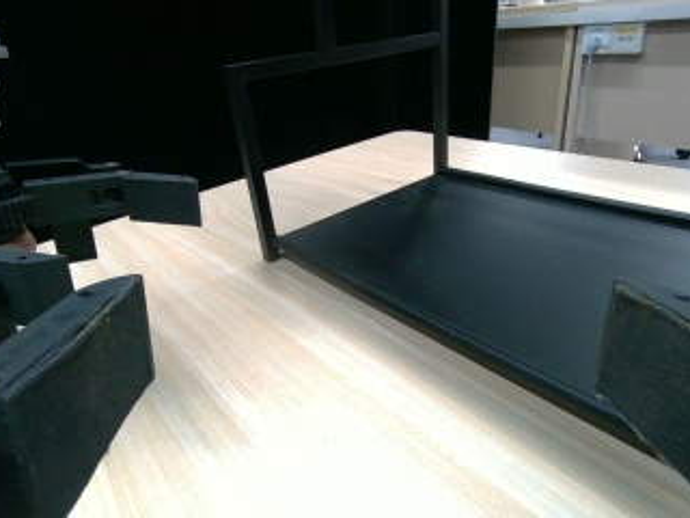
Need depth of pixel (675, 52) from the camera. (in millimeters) That's 1305 mm.
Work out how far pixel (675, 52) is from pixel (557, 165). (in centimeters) About 115.4 cm apart.
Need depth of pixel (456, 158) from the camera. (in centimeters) 54.9 cm, roughly.
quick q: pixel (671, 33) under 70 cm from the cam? no
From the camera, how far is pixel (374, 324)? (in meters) 0.278 m, roughly.
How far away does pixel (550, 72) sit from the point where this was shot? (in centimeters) 152.6 cm from the camera.
